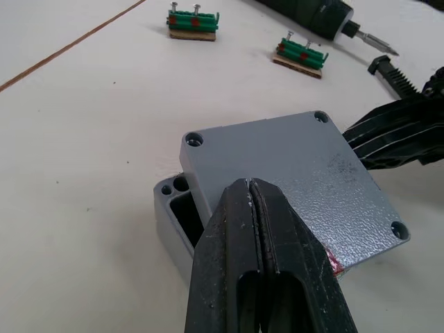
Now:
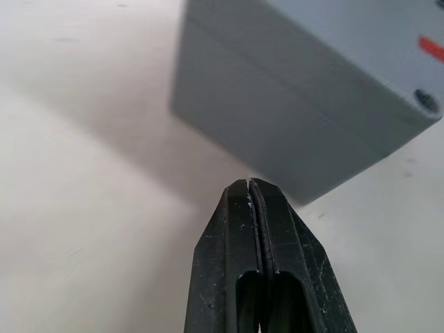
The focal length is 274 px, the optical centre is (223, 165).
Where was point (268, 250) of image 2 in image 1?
on the gripper
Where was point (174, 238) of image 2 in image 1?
out of view
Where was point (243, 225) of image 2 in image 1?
on the gripper
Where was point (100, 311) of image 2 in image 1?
out of view
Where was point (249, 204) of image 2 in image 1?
on the gripper
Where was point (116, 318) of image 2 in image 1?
out of view
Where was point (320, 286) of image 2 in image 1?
on the gripper
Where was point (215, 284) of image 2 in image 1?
on the gripper
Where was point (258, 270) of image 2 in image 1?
on the gripper
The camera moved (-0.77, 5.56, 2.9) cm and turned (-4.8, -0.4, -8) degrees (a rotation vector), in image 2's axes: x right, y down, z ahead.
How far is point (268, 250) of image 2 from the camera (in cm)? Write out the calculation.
Match in image 1: it moves with the camera, so can't triangulate
Estimated depth ≈ 6.1 cm
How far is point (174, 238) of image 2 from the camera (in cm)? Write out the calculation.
Match in image 1: out of view, so can't triangulate
Estimated depth ≈ 8.5 cm
